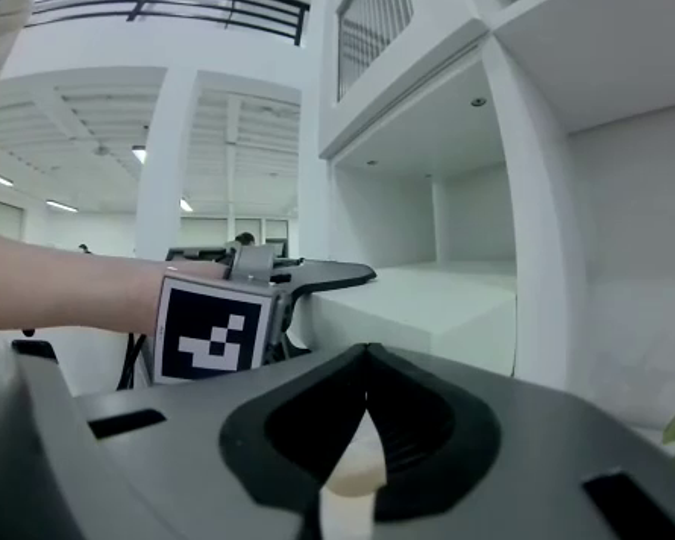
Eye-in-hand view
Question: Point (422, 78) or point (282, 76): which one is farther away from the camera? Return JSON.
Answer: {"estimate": "point (282, 76)"}

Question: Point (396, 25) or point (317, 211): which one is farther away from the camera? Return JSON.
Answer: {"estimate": "point (317, 211)"}

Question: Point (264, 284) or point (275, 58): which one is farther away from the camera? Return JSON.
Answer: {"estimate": "point (275, 58)"}

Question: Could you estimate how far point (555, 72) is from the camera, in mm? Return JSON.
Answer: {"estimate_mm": 95}

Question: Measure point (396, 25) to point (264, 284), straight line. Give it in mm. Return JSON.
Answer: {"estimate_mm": 283}

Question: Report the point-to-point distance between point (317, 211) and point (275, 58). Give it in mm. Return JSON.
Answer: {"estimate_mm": 1282}

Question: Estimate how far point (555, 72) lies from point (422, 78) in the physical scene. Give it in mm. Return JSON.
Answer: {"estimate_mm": 124}

